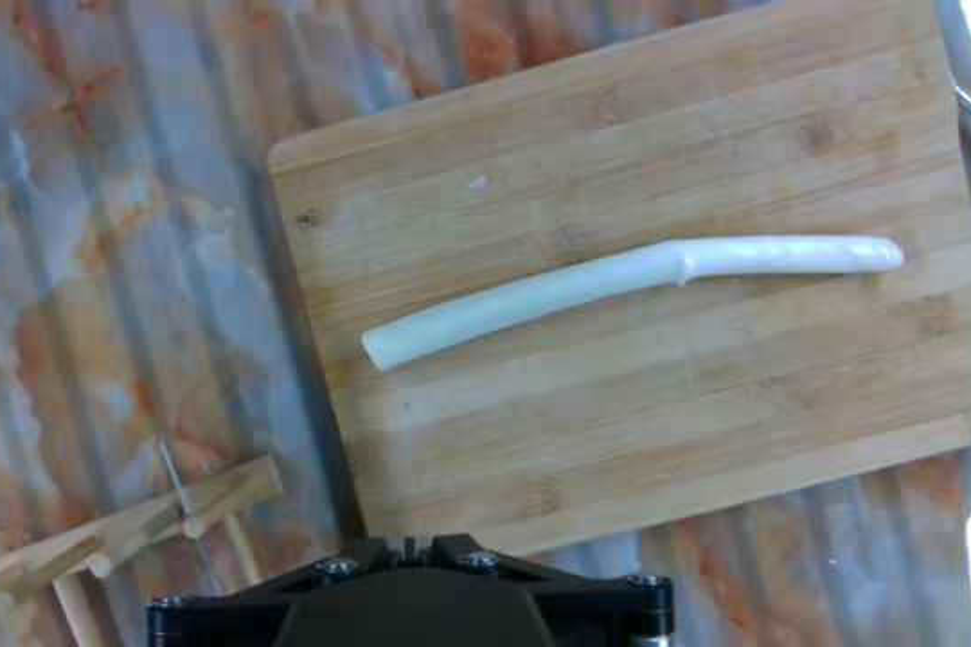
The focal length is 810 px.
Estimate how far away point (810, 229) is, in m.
0.404
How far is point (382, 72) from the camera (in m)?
0.427
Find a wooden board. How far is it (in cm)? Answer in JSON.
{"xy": [669, 403], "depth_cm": 41.1}
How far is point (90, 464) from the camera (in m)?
0.442
